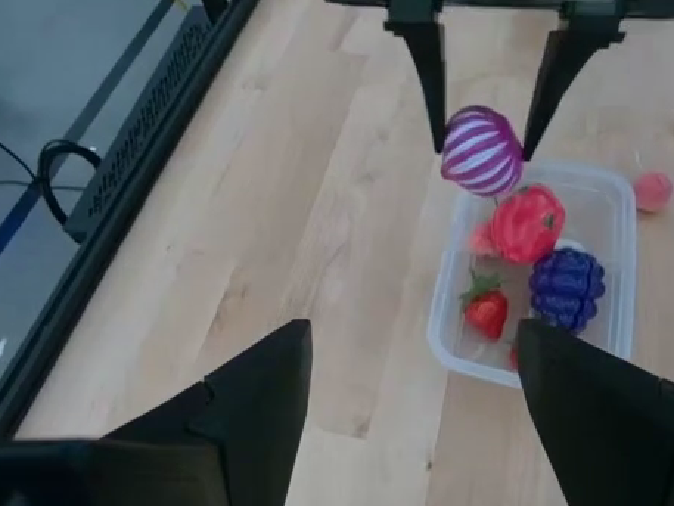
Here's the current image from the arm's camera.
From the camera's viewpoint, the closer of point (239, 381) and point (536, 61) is point (239, 381).
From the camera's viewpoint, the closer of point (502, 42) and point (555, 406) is point (555, 406).
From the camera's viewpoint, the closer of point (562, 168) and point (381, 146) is point (562, 168).
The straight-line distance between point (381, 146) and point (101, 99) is 180 cm.
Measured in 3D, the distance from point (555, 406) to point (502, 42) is 50 cm.
